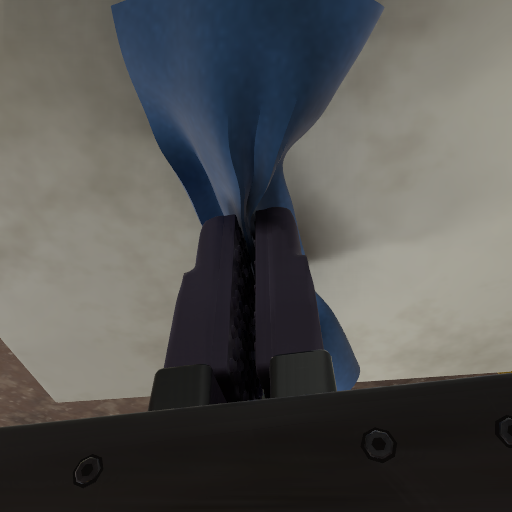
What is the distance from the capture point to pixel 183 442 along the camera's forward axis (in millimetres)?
64

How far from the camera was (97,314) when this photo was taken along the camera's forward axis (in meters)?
0.223

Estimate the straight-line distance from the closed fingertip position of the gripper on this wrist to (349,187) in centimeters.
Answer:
6.1

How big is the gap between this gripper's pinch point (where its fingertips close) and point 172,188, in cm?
6.0

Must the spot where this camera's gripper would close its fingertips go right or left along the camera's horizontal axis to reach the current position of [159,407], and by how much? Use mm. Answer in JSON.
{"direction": "left", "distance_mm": 18}

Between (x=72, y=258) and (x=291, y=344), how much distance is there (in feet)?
0.488

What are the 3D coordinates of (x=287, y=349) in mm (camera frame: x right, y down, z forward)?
(6, 18, 80)

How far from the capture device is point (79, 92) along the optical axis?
145mm

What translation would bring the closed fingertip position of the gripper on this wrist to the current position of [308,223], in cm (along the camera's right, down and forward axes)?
(2.2, -1.5, 5.1)

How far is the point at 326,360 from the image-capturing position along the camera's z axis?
0.076 metres

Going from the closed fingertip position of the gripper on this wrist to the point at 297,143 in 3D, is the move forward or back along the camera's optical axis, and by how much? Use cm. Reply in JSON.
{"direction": "forward", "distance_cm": 2.6}

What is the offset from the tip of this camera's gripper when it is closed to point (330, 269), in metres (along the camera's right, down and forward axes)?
(0.035, 0.005, 0.070)

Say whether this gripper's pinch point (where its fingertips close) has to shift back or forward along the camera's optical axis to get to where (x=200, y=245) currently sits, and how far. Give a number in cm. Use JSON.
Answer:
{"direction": "back", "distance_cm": 2.0}

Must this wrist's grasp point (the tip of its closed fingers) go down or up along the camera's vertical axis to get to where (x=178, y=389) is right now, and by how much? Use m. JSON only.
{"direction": "down", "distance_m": 0.023}

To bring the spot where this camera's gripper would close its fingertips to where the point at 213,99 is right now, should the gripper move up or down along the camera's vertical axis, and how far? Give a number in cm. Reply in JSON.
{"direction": "up", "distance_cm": 3.6}

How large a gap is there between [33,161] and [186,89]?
0.308 feet

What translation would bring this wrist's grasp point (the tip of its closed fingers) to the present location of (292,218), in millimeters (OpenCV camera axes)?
(9, -11, -18)

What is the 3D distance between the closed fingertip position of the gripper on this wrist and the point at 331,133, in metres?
0.059

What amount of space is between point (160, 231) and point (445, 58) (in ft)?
0.416

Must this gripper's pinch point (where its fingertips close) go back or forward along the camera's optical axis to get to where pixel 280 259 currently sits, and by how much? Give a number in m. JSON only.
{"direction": "back", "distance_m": 0.032}
